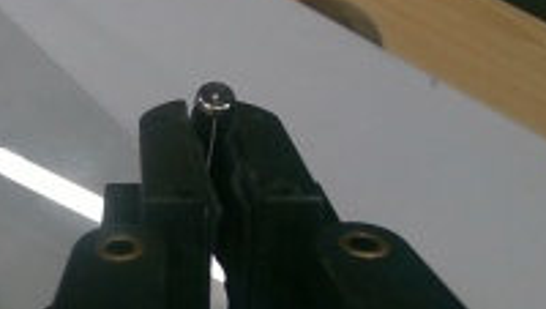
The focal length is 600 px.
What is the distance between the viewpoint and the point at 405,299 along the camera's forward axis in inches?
2.57

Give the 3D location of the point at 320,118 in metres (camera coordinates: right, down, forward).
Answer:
(0.017, -0.014, 0.238)

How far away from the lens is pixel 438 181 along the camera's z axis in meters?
0.24

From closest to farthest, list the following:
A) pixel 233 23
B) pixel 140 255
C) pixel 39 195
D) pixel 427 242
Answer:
pixel 140 255
pixel 39 195
pixel 427 242
pixel 233 23

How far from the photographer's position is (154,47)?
23.0 cm

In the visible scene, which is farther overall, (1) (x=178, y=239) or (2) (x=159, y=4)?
(2) (x=159, y=4)

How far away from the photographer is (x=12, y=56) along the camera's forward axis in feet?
0.68

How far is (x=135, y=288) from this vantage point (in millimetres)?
62

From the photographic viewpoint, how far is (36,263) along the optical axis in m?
0.17

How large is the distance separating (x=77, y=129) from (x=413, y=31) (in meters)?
0.18

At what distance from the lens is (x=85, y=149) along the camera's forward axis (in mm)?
198

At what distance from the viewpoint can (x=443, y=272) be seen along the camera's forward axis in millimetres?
221

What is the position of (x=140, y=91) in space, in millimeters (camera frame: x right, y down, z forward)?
(-50, -23, 218)

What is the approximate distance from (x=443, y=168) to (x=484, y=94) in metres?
0.07

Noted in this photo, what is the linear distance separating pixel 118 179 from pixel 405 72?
133 millimetres

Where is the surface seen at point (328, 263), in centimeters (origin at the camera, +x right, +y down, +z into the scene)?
(0.6, 1.2, 7.0)

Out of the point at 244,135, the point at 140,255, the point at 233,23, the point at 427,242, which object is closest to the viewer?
the point at 140,255

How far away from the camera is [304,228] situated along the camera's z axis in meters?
0.08

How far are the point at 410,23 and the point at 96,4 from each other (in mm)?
160

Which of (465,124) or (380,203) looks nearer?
(380,203)

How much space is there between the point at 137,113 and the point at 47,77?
0.04 m

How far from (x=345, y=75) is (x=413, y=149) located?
0.04 meters

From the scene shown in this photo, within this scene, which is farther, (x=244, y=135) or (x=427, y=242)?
(x=427, y=242)
